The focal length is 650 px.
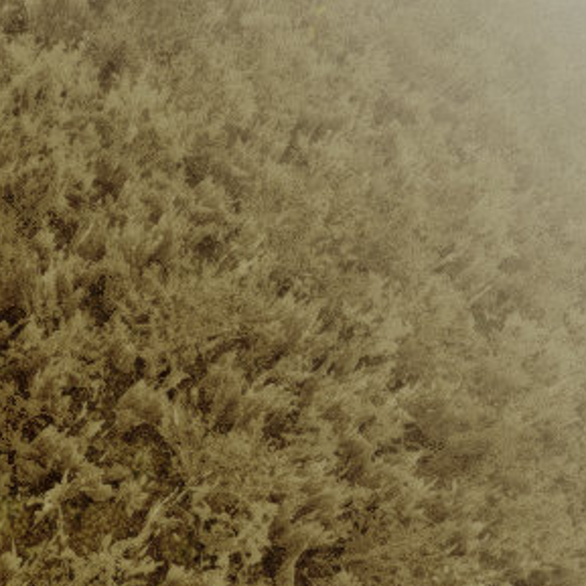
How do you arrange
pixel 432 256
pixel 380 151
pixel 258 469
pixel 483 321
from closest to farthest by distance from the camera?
1. pixel 258 469
2. pixel 432 256
3. pixel 483 321
4. pixel 380 151

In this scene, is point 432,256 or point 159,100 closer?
point 159,100

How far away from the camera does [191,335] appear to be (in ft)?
11.9

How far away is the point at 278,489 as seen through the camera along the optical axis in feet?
10.6

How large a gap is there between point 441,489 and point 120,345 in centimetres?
217

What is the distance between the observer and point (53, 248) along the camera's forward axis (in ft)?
11.2

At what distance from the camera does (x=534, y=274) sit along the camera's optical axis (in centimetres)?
631

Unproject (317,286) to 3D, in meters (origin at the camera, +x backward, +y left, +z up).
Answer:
(-4.38, -0.14, 0.01)

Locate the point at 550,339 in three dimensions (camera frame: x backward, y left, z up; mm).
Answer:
(-5584, -2080, -428)

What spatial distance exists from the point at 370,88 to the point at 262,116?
1.62 m

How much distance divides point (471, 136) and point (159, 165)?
3.96m

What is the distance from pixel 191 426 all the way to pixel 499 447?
72.0 inches

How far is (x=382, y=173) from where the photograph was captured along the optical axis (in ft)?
19.3

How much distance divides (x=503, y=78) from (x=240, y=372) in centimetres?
642

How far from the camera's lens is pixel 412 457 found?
3771mm

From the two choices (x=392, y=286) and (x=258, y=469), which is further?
(x=392, y=286)

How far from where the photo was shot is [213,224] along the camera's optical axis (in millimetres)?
4296

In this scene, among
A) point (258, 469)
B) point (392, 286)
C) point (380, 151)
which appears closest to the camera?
point (258, 469)

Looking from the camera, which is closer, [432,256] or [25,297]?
[25,297]

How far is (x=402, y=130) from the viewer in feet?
21.9

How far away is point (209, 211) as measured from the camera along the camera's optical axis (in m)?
4.41

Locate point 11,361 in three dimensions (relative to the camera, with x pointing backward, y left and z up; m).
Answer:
(-3.12, 1.43, -0.35)

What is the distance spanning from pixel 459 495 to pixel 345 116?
348 centimetres
